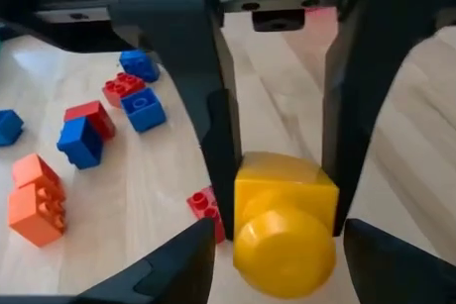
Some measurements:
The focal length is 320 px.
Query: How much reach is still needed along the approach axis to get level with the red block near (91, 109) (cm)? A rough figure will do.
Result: 19
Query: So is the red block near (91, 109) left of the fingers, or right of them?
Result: left
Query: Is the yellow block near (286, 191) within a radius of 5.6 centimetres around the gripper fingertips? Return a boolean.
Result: True
